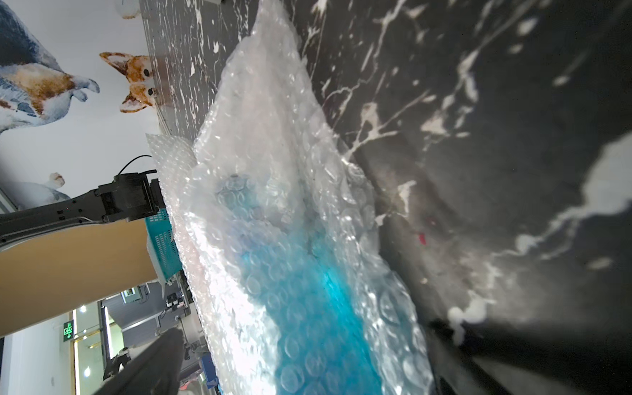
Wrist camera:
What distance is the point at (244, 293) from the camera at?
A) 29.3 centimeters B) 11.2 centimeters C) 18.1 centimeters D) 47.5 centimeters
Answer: B) 11.2 centimeters
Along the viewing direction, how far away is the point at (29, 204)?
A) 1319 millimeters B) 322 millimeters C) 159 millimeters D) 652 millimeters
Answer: D) 652 millimeters
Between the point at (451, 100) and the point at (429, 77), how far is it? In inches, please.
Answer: 0.4 inches
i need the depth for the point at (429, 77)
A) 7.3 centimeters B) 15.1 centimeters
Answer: A) 7.3 centimeters
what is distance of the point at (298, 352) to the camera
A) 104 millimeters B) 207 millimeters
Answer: A) 104 millimeters
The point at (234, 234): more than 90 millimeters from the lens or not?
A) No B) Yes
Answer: B) Yes
